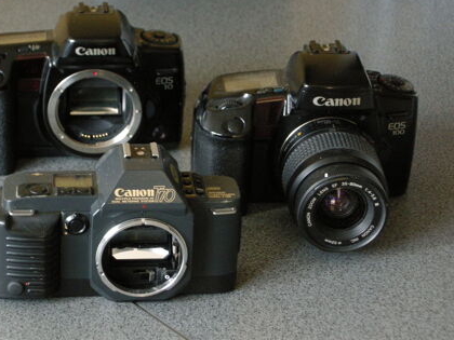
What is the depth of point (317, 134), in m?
0.943
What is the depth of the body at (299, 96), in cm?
102.4
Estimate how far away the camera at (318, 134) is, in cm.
99.5
